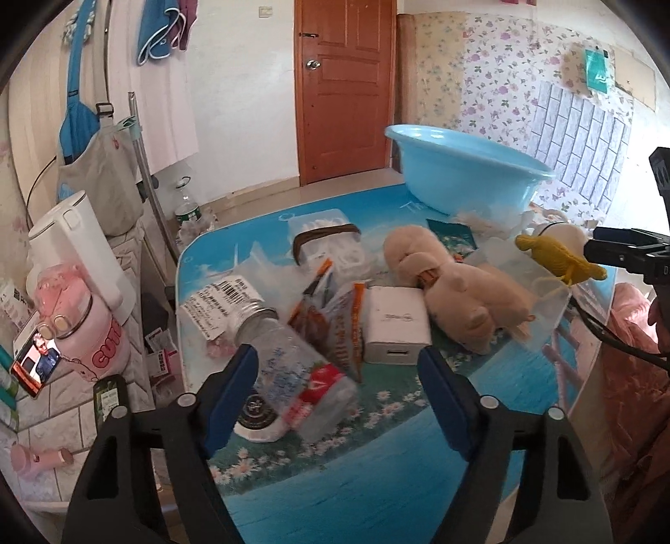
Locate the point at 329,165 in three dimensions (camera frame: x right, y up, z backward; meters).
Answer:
(-0.051, 0.859, -1.785)

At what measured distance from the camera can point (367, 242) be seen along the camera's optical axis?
255 millimetres

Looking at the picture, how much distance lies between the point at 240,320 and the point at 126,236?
2.146 ft

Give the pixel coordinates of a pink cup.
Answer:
(84, 327)

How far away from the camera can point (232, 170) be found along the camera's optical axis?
1.400 meters

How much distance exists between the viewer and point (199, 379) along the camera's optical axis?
0.141 m

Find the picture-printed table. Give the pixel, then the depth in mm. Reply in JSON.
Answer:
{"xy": [369, 473], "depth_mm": 102}

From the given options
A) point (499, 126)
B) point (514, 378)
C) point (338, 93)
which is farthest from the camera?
point (338, 93)

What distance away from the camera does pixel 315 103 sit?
4.641 feet

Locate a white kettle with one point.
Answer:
(76, 251)

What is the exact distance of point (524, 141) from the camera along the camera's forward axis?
1.121m

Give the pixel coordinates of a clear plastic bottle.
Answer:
(293, 368)

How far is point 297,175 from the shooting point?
169.3cm

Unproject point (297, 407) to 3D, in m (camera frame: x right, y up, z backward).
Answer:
(-0.017, -0.056, -0.102)

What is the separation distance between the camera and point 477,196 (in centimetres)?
24.7

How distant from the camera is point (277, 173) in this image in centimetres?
159.5

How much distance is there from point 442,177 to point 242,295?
23.9cm

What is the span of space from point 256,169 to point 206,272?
1.505m

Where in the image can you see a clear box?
[327,247]

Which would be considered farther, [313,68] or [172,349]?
[313,68]

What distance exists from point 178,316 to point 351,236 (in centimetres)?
16.1

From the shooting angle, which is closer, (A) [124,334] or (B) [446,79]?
(A) [124,334]

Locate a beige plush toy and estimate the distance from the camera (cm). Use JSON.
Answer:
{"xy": [452, 293], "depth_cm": 14.6}
